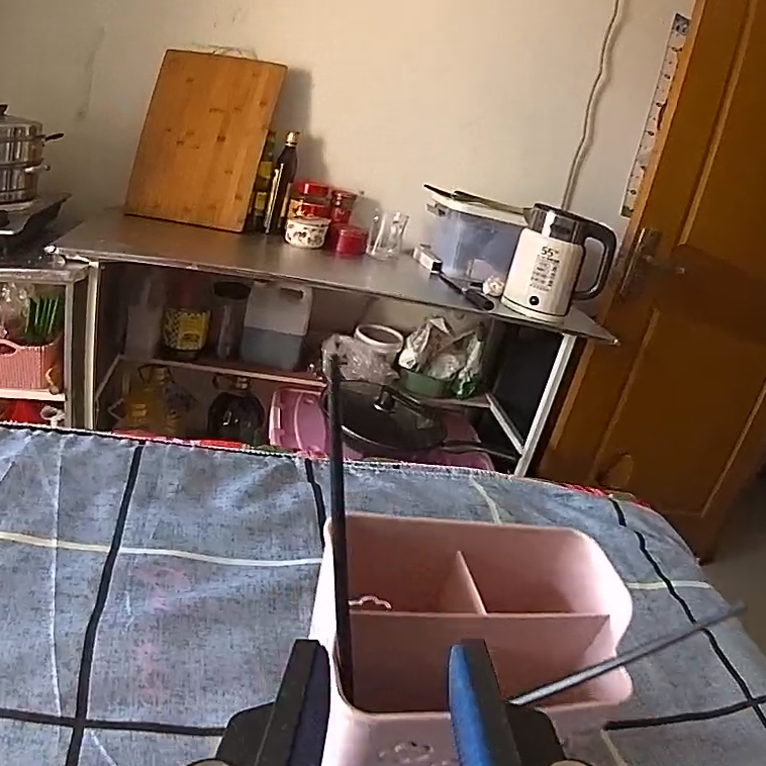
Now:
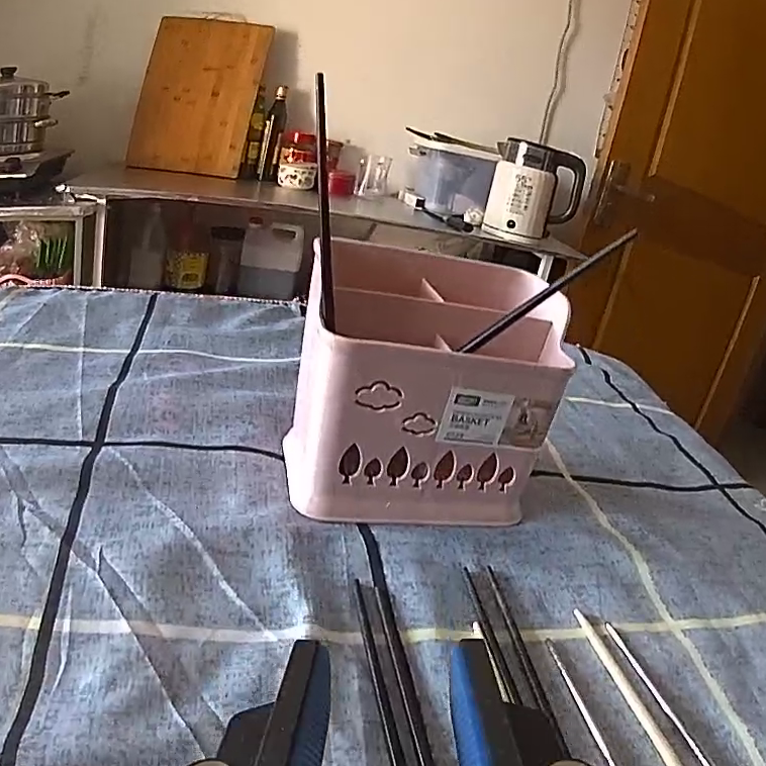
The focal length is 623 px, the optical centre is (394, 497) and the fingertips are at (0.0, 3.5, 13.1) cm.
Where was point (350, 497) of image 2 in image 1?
out of view
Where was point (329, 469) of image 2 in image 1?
out of view
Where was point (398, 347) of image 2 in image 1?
[428, 716]
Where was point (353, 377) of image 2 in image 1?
[374, 744]
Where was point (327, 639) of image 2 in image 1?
out of view
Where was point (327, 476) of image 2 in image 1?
out of view
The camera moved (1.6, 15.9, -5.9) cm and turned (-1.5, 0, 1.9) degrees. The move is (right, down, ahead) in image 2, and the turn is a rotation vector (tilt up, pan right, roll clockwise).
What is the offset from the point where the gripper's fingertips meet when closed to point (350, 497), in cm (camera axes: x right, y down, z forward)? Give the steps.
In image 1: out of view, so can't triangulate
Depth by eye ≈ 35.6 cm
Right of the camera = (x − centre x) × depth / focal length = (350 − 394) × 35.6 / 623 = -2.5 cm
Down from the camera = (y − centre y) × depth / focal length = (497 − 497) × 35.6 / 623 = 0.0 cm
Offset = (right, down, depth) − fingertips = (-2.5, 0.0, 35.6) − (0.0, 3.5, 13.1) = (-2.5, -3.5, 22.5) cm
Would closing now pinch that exact spot? no
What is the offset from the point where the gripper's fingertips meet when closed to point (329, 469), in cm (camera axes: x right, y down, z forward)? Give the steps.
In image 1: out of view, so can't triangulate
Depth by eye ≈ 34.4 cm
Right of the camera = (x − centre x) × depth / focal length = (329 − 394) × 34.4 / 623 = -3.6 cm
Down from the camera = (y − centre y) × depth / focal length = (469 − 497) × 34.4 / 623 = -1.5 cm
Offset = (right, down, depth) − fingertips = (-3.6, -1.5, 34.4) − (0.0, 3.5, 13.1) = (-3.6, -5.0, 21.3) cm
Would closing now pinch that exact spot? no
